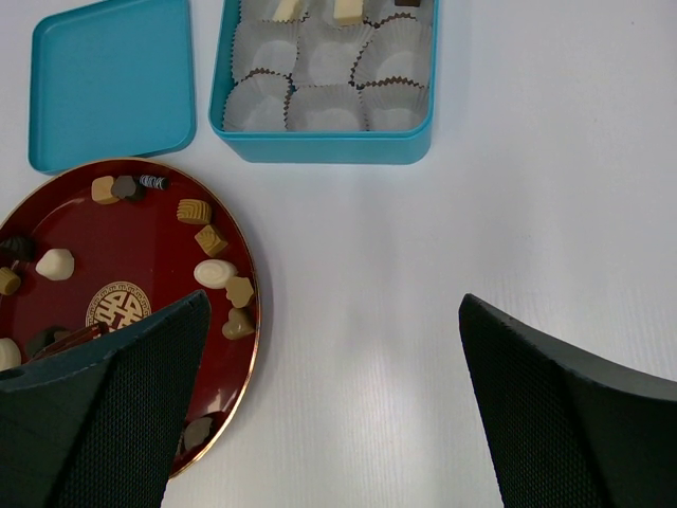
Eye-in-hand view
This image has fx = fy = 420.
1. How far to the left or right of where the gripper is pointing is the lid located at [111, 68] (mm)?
245 mm left to line up with the lid located at [111, 68].
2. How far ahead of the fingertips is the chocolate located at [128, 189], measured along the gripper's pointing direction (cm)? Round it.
About 21 cm along the axis.
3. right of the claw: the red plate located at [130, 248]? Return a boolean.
false
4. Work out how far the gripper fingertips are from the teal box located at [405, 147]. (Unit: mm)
roughly 215 mm
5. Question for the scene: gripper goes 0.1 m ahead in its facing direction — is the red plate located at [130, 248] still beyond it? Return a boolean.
true
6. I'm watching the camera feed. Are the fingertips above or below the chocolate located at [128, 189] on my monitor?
The fingertips appear below the chocolate located at [128, 189] in the frame.
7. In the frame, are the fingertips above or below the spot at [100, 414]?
The fingertips appear above the spot at [100, 414] in the frame.
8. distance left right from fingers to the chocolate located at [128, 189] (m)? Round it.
That's 0.20 m left.
